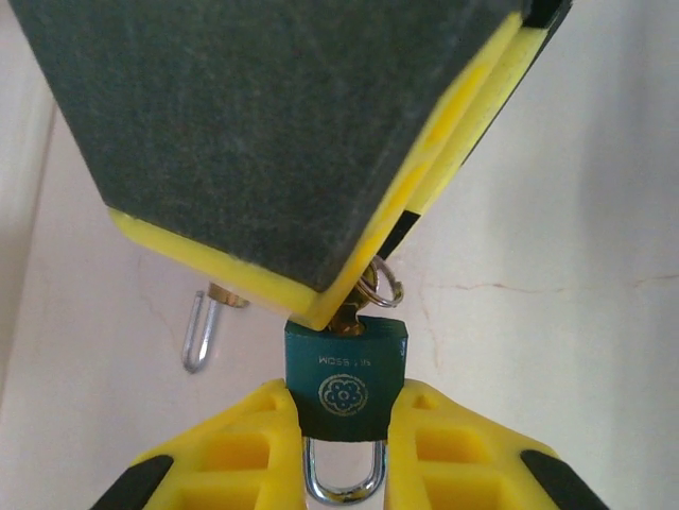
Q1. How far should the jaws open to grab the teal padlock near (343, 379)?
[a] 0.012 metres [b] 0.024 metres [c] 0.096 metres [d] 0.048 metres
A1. b

